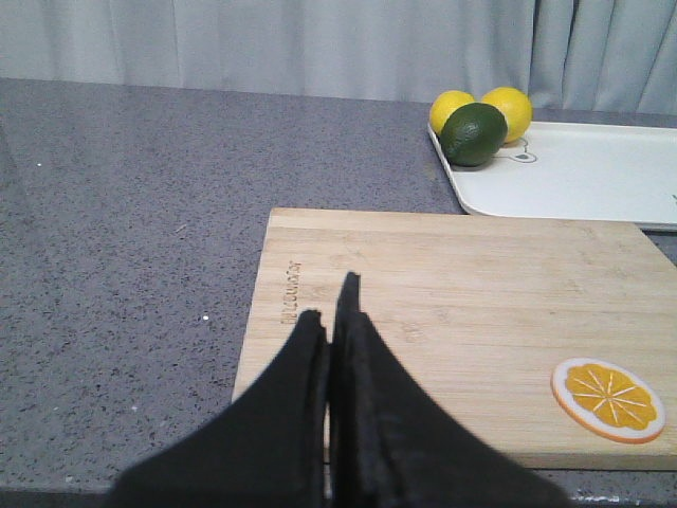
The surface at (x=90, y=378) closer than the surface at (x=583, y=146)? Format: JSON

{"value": true}

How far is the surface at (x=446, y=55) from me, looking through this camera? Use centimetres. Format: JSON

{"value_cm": 77.0}

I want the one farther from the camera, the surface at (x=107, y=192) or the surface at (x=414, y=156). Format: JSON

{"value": "surface at (x=414, y=156)"}

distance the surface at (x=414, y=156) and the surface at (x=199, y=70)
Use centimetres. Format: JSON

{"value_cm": 36.9}

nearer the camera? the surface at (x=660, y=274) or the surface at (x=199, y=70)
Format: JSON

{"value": "surface at (x=660, y=274)"}

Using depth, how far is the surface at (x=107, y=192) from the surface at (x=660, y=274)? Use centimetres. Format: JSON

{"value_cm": 48.7}

